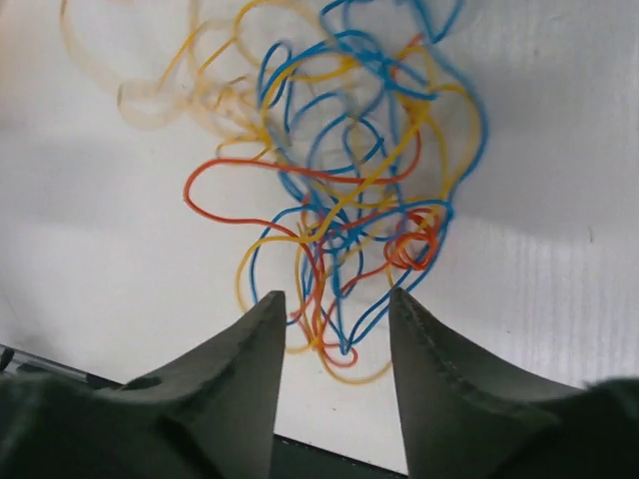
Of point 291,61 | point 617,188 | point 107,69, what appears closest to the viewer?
point 617,188

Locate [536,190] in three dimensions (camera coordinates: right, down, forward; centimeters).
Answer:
(8.4, -1.9, 16.2)

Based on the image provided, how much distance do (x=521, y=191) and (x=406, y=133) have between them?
5.2 centimetres

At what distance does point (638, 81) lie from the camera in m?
0.13

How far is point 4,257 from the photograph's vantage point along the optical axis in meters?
0.43

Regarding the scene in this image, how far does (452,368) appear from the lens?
7.6 cm

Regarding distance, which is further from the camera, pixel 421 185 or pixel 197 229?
pixel 197 229

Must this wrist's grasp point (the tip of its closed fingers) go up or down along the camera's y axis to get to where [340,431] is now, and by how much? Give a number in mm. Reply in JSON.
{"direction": "down", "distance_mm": 109}

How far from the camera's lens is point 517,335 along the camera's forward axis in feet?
0.63

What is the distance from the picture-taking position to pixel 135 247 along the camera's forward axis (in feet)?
1.02

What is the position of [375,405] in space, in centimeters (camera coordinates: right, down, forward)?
(3.4, 10.1, 25.8)

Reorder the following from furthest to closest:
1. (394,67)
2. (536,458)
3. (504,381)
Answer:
1. (394,67)
2. (504,381)
3. (536,458)

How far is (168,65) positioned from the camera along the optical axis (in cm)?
22.8

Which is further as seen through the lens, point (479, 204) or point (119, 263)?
point (119, 263)

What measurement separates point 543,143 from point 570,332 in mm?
84

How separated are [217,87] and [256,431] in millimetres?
177

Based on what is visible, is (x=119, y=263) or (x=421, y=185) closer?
(x=421, y=185)

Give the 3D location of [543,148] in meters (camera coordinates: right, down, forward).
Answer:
(0.083, -0.034, 0.155)

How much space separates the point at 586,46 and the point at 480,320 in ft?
0.39

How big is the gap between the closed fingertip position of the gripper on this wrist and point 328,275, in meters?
0.09

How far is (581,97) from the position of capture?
143mm

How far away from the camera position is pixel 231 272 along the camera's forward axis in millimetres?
272

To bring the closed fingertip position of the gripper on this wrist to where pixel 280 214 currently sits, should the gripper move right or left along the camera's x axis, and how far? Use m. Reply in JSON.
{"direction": "left", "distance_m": 0.027}

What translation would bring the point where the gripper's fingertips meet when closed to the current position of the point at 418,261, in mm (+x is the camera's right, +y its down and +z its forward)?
(41, -9, 53)

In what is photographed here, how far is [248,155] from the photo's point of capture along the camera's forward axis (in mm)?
227

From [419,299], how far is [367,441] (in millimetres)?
121

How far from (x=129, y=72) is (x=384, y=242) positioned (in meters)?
0.17
